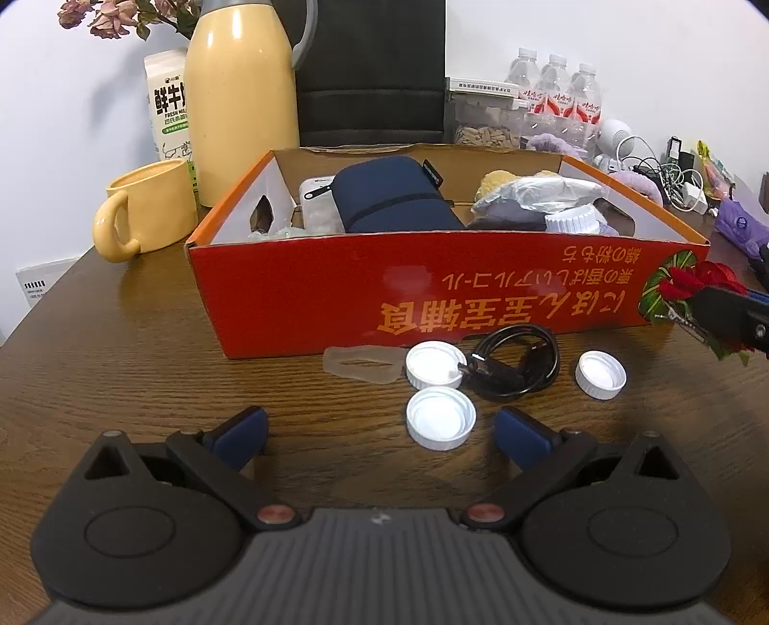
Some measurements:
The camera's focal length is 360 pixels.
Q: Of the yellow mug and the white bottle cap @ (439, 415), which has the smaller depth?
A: The white bottle cap
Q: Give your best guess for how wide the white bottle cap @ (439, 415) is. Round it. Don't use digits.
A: Three centimetres
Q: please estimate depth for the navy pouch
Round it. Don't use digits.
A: Twenty-one centimetres
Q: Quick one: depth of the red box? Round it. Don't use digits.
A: Sixteen centimetres
